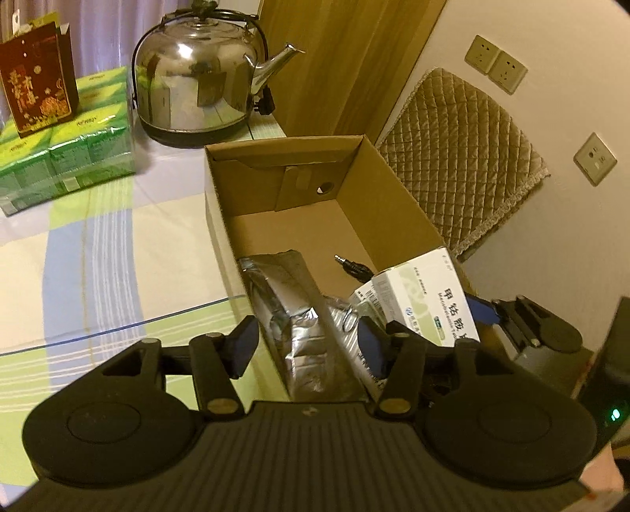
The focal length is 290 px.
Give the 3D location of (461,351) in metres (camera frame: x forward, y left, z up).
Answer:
(0.081, -0.048, -0.032)

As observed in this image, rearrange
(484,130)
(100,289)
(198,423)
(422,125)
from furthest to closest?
(422,125)
(484,130)
(100,289)
(198,423)

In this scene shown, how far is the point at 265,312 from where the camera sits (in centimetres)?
23.6

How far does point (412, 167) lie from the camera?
0.77m

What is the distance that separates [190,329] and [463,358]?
0.30m

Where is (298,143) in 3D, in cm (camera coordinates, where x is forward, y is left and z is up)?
(33.0, 1.4, 12.6)

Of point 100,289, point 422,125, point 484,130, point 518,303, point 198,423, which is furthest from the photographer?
point 422,125

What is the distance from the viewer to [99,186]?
0.36 m

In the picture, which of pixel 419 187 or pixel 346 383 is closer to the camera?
pixel 346 383

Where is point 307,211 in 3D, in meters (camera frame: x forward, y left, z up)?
(0.441, 0.004, 0.059)

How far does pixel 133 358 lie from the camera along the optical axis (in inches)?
3.07

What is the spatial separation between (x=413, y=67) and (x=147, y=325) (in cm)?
91.5

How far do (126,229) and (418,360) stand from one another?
0.39 m

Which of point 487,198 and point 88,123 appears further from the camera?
point 487,198

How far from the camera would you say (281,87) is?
0.62 metres

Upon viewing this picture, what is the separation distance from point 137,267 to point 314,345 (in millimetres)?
244

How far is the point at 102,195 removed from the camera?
359 mm

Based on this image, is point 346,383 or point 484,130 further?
point 484,130

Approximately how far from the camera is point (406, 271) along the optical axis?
22.7 centimetres

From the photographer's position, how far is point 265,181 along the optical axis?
14.35 inches

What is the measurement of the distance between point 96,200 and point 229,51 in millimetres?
306

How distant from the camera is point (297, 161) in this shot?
0.35 metres

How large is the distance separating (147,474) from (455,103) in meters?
0.81
